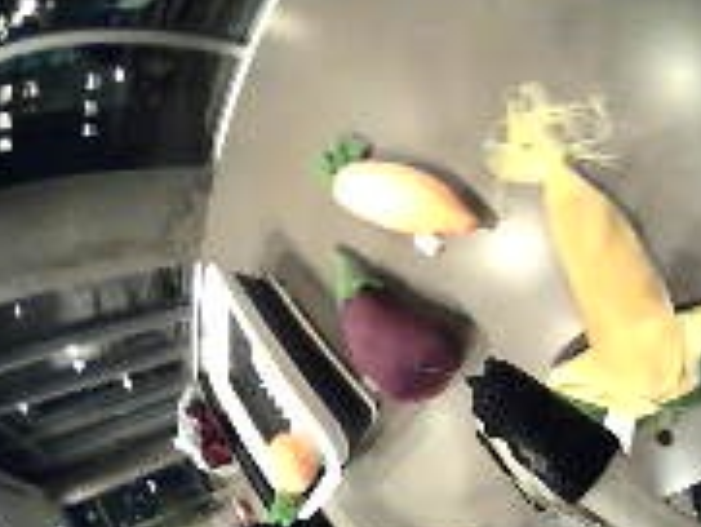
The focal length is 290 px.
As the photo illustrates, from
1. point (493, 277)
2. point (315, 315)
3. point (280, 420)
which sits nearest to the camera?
point (493, 277)

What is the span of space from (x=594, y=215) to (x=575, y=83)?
122 millimetres

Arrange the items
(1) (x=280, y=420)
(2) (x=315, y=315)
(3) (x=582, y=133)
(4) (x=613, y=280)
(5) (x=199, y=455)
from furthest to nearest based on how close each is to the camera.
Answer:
1. (5) (x=199, y=455)
2. (1) (x=280, y=420)
3. (2) (x=315, y=315)
4. (3) (x=582, y=133)
5. (4) (x=613, y=280)

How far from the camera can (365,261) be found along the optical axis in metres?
0.362

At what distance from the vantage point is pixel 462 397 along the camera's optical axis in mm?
275

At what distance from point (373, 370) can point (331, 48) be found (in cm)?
42.7

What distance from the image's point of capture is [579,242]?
14.4 cm

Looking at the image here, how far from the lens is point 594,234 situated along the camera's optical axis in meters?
0.135

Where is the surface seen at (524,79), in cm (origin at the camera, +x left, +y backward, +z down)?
(-13.8, -19.6, -16.1)

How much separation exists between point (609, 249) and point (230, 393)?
0.660 m

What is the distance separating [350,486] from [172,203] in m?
1.581

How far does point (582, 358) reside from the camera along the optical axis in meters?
0.154

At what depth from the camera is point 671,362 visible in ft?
0.322

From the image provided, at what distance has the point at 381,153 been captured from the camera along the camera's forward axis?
325 mm

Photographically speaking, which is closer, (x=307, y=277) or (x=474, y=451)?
(x=474, y=451)

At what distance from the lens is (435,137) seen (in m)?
0.270

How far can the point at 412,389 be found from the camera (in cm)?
23.4

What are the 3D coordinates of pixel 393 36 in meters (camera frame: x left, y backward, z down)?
(-0.038, -0.293, -0.267)

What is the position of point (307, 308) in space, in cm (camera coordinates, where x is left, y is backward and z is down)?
(7.1, -47.7, 7.2)

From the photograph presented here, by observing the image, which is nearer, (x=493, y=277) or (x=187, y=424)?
(x=493, y=277)

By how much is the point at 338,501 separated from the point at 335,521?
5.00 inches

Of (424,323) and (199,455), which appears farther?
(199,455)

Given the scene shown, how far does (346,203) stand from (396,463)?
14.51 inches
